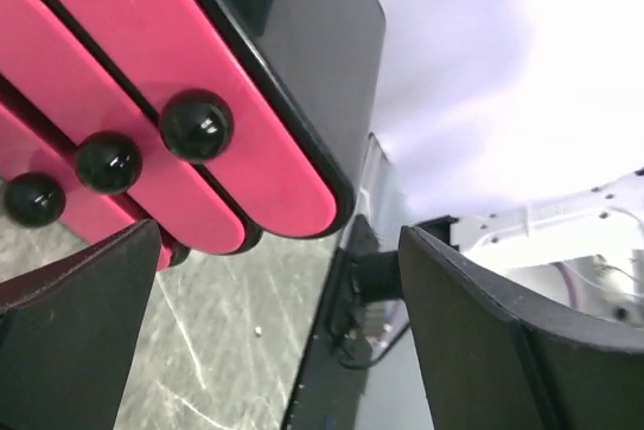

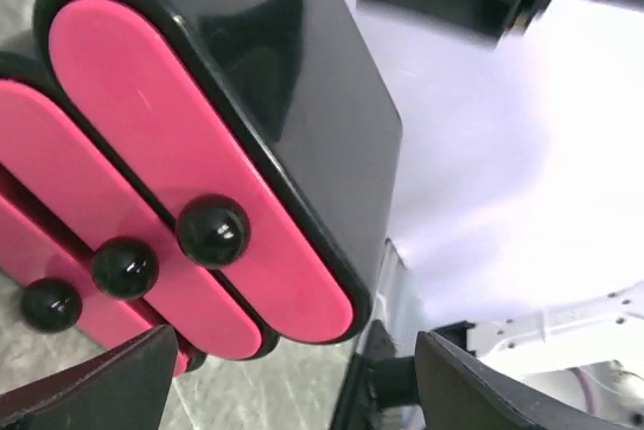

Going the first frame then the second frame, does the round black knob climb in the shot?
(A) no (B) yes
A
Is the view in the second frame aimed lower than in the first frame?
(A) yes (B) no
B
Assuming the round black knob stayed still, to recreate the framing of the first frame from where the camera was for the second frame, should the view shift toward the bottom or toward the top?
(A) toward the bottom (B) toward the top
A
